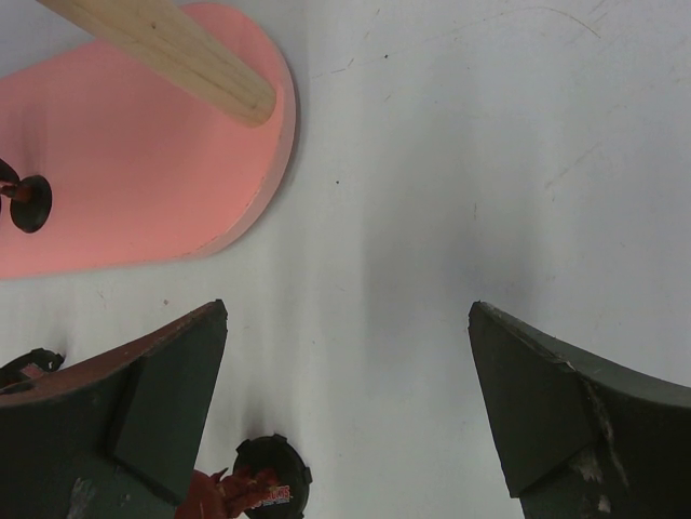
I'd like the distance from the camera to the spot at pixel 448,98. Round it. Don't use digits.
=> twenty-five centimetres
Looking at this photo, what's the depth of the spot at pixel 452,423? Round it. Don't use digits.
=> twenty-three centimetres
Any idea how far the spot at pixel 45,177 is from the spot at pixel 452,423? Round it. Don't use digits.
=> thirty-six centimetres
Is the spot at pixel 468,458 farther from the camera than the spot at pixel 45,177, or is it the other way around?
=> the spot at pixel 45,177
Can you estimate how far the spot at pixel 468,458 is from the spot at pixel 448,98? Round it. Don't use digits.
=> twenty centimetres
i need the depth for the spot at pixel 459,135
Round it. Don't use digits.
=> twenty-four centimetres
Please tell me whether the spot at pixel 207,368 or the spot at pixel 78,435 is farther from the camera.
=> the spot at pixel 207,368
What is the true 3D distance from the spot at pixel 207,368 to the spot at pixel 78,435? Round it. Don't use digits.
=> six centimetres
